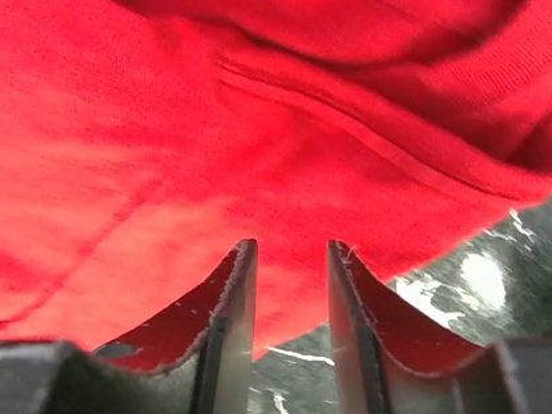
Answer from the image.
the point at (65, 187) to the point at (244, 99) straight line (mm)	73
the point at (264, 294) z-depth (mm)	202
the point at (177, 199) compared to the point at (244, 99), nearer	point at (244, 99)
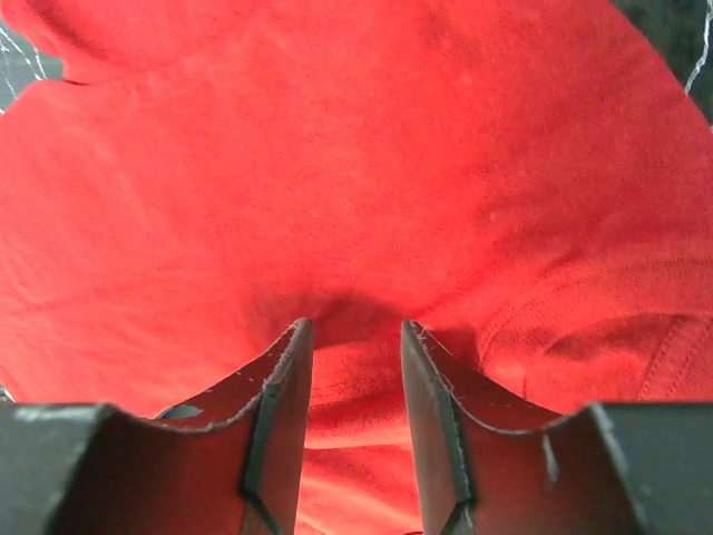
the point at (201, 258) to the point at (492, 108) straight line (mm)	173
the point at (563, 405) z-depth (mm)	183
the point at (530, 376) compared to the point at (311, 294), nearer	point at (530, 376)
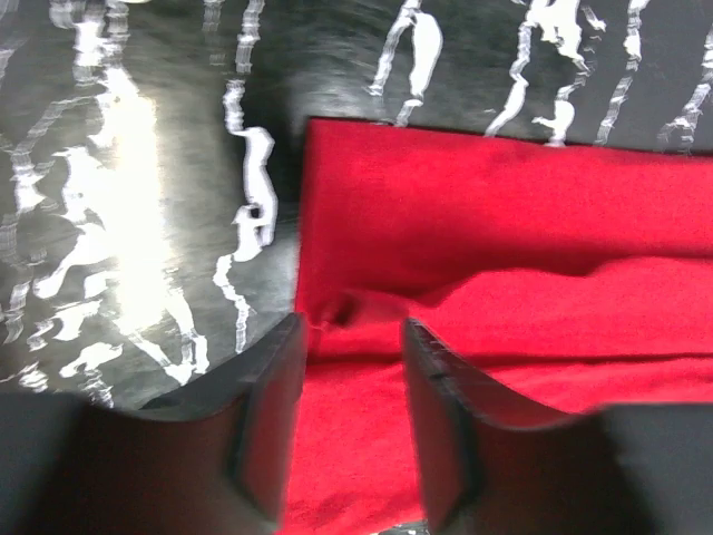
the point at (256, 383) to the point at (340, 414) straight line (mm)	139
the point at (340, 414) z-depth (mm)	216
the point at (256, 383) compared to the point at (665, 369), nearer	point at (256, 383)
